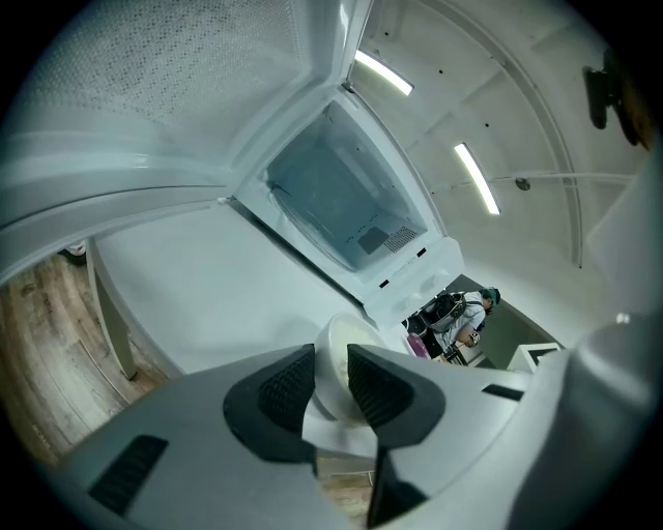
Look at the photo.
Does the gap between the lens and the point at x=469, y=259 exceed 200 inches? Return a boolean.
False

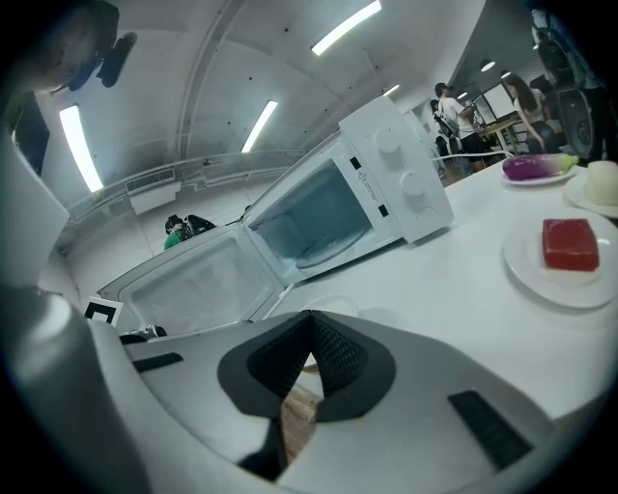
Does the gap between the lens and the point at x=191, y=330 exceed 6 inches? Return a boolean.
True

